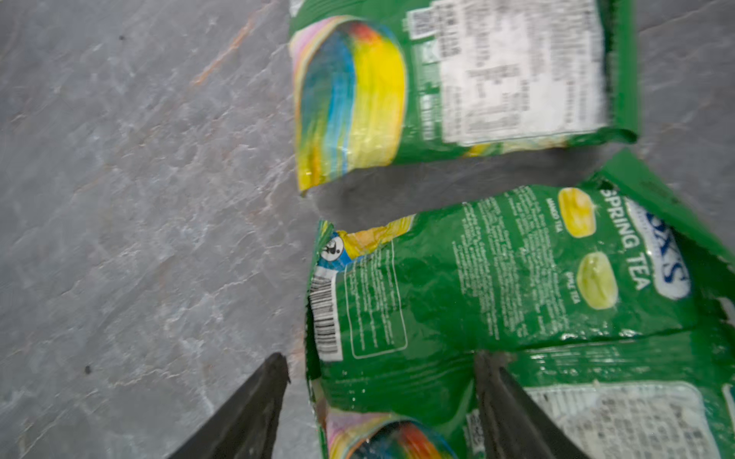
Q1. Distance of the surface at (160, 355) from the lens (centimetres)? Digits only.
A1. 14.7

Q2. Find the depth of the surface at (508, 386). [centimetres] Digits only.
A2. 7.6

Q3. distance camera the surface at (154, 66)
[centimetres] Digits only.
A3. 17.7

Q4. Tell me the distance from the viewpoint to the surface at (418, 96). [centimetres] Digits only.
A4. 10.3

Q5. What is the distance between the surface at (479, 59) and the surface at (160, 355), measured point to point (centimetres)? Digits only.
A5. 21.4

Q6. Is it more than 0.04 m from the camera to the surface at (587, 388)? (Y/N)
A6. Y

